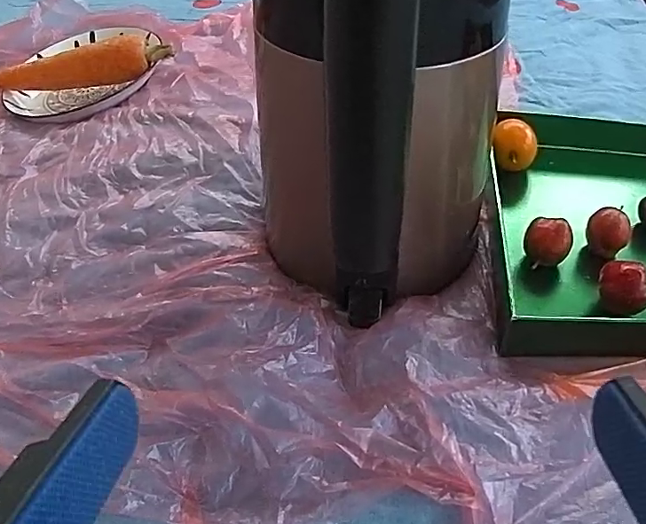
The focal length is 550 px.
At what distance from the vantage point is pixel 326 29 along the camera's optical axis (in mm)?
163

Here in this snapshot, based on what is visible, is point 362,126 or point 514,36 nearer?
point 362,126

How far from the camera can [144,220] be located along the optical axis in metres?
0.38

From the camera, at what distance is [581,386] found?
254mm

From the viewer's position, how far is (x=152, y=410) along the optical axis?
272 millimetres

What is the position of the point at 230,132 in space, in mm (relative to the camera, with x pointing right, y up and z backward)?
(-76, 104, -430)

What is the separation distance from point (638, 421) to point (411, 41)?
0.426ft

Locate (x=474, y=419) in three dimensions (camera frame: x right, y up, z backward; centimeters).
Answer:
(7.1, -7.7, -24.7)

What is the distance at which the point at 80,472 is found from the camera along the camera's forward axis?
0.09 meters

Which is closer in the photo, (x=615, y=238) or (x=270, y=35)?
(x=270, y=35)

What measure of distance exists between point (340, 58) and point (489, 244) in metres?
0.22

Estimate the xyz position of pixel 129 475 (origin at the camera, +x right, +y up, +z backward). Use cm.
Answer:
(-9.7, -10.6, -24.5)

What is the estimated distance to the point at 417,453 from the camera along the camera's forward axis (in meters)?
0.24

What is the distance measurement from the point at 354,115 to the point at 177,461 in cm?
18.6

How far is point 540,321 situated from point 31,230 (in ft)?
1.18

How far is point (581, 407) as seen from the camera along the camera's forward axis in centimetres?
24.7

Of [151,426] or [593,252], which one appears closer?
[151,426]

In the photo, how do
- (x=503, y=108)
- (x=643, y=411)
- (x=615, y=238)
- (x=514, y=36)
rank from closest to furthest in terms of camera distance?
(x=643, y=411), (x=615, y=238), (x=503, y=108), (x=514, y=36)

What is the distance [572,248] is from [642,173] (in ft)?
0.42

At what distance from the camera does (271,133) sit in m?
0.29

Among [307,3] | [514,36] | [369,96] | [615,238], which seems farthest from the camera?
[514,36]

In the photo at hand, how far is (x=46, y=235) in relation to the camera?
37.2cm

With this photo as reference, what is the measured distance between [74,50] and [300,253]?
0.37 m
